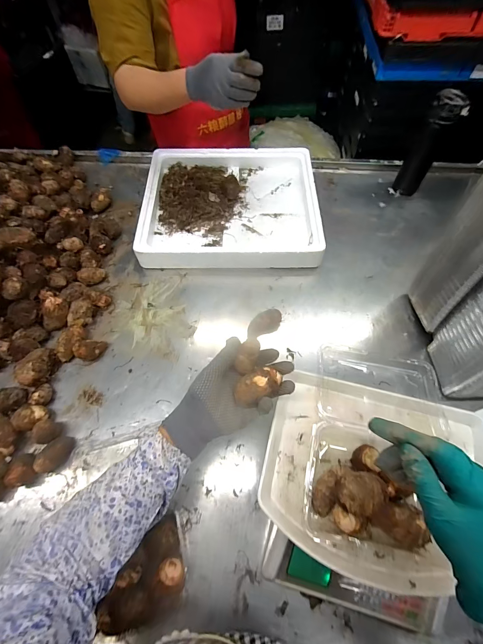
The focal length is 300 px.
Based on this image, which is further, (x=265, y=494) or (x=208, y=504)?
(x=208, y=504)

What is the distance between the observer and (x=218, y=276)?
0.715 meters

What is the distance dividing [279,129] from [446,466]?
1263 millimetres

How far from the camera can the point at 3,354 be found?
23.36 inches

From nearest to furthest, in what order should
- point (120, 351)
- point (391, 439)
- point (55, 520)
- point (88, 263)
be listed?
point (391, 439) → point (55, 520) → point (120, 351) → point (88, 263)

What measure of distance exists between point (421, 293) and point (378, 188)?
43.1cm

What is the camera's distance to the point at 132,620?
381 mm

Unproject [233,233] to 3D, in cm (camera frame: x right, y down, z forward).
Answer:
(-2.0, -22.5, 76.1)

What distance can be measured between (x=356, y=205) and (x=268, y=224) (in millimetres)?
271

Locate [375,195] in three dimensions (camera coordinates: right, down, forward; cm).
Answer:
(38.7, -36.8, 86.6)

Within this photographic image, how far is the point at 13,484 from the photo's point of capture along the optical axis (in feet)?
1.615

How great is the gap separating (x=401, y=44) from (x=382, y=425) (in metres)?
0.902

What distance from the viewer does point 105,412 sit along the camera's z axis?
1.856 feet

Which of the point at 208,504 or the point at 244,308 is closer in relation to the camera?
the point at 208,504

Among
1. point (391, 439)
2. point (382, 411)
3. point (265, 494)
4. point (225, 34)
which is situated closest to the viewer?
point (391, 439)

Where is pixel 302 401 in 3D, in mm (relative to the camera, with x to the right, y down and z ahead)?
(93, 120, 453)

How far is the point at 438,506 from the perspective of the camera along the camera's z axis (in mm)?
245

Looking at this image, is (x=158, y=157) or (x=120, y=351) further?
(x=158, y=157)

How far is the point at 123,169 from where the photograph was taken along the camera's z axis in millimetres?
942

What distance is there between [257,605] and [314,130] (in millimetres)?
1407

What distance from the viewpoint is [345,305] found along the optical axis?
0.677 metres

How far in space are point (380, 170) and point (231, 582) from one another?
1065mm

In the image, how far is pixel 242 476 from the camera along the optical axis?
51.5 centimetres
